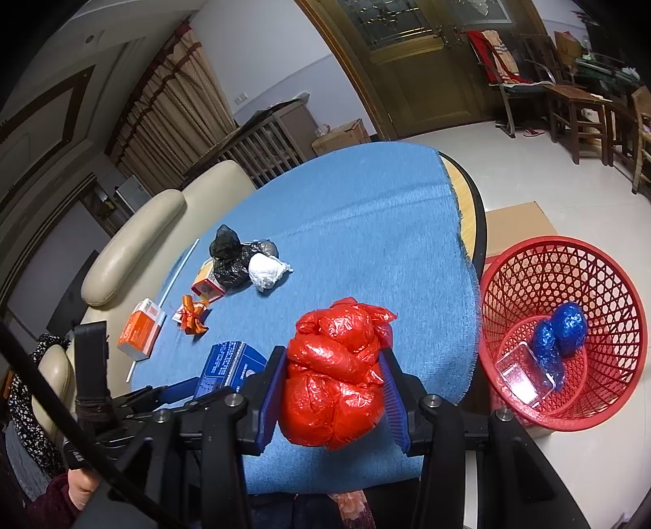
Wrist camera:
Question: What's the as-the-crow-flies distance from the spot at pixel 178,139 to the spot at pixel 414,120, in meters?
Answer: 3.065m

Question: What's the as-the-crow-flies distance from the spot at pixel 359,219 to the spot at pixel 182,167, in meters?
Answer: 3.832m

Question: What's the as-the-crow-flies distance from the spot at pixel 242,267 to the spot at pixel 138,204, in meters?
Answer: 4.527m

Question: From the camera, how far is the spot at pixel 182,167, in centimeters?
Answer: 297.0cm

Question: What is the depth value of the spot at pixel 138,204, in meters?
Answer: 3.264m

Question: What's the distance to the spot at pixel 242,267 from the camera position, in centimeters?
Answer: 38.6cm

